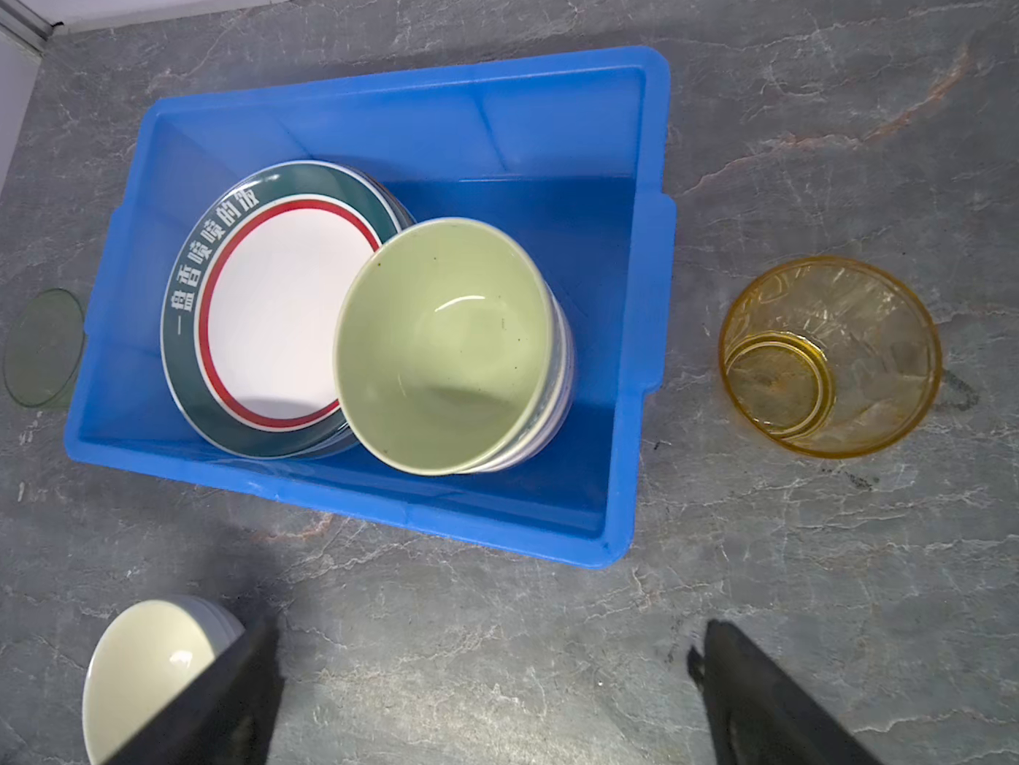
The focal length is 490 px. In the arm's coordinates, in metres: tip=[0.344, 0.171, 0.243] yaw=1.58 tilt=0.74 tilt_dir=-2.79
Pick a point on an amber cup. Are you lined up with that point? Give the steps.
Amber cup: at (832, 358)
Spot straight below the gripper: (573, 559)
Error right in the image ≈ 0.141 m
Error up in the image ≈ 0.098 m
Image right, in the arm's axes = (cos(yaw), sin(yaw)) = (cos(1.58), sin(1.58)) = (-0.009, 1.000)
Image up, in the arm's axes = (-sin(yaw), cos(yaw)) = (-1.000, -0.009)
Move = error right × image right + error up × image up = 0.141 × (-0.009, 1.000) + 0.098 × (-1.000, -0.009) = (-0.099, 0.140) m
Goal = tip + move = (0.344, 0.171) + (-0.099, 0.140) = (0.245, 0.311) m
Distance to move = √((-0.099)² + 0.140²) = 0.171 m
Lined up (within 0.02 m)? 0.171 ≥ 0.02, so no
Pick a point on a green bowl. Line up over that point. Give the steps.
Green bowl: at (442, 343)
Spot straight below the gripper: (573, 559)
Error right in the image ≈ -0.072 m
Error up in the image ≈ 0.105 m
Image right, in the arm's axes = (cos(yaw), sin(yaw)) = (cos(1.58), sin(1.58)) = (-0.009, 1.000)
Image up, in the arm's axes = (-sin(yaw), cos(yaw)) = (-1.000, -0.009)
Move = error right × image right + error up × image up = -0.072 × (-0.009, 1.000) + 0.105 × (-1.000, -0.009) = (-0.104, -0.073) m
Goal = tip + move = (0.344, 0.171) + (-0.104, -0.073) = (0.240, 0.098) m
Distance to move = √((-0.104)² + (-0.073)²) = 0.127 m
Lined up to begin with (within 0.02 m)? 0.127 ≥ 0.02, so no
